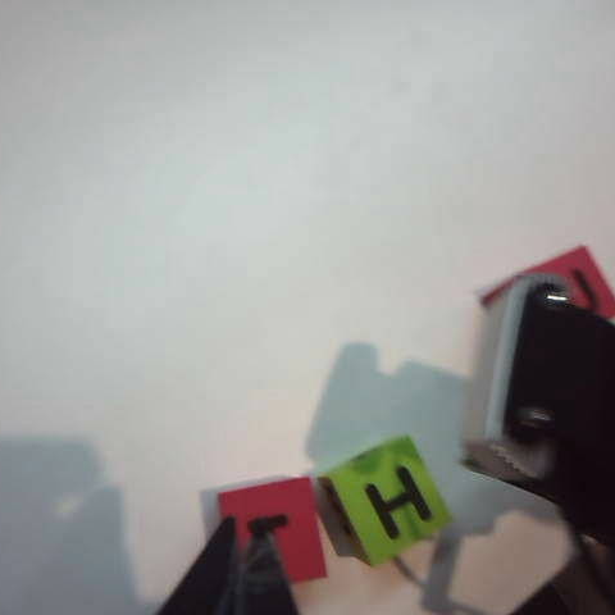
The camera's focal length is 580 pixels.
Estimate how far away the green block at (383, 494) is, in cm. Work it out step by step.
True span ≈ 5.1 cm
Endpoints: (362, 454), (410, 544)
Span in pixels = sqrt((410 - 362)^2 + (544 - 454)^2) = 102 px
Depth = focal length * true span / span in pixels = 580 * 5.1 / 102 = 29.0 cm
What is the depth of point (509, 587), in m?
0.348
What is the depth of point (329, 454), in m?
0.359
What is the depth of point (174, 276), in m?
0.380
